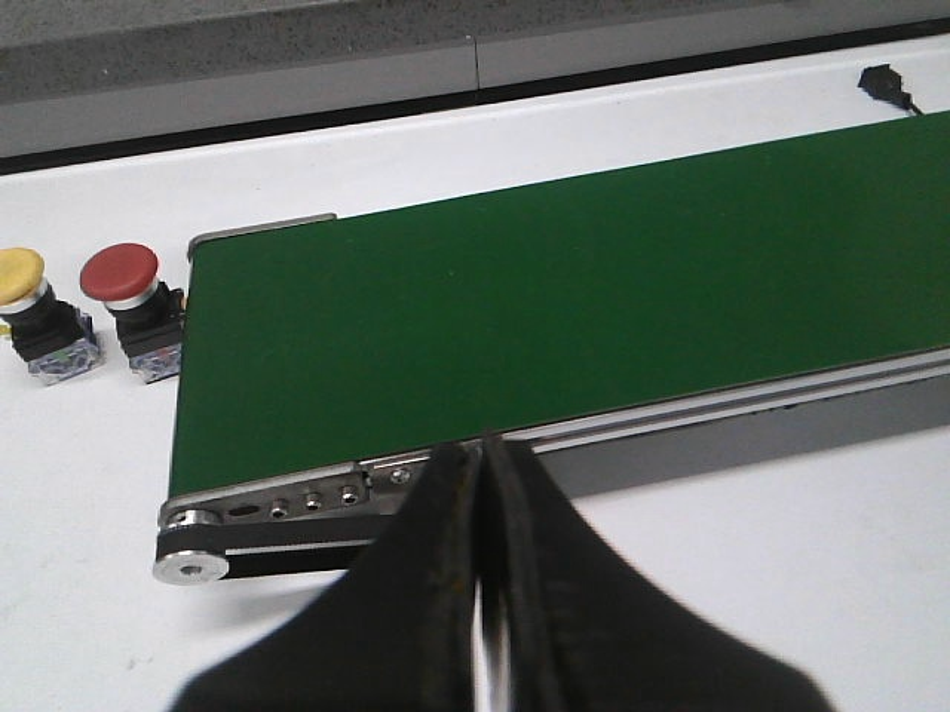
The estimated width of the red button located at 116,273 is 37 millimetres.
The depth of the yellow button located at 21,266 is 376 millimetres.
The red button located at 116,273 lies at roughly 369 millimetres from the camera.
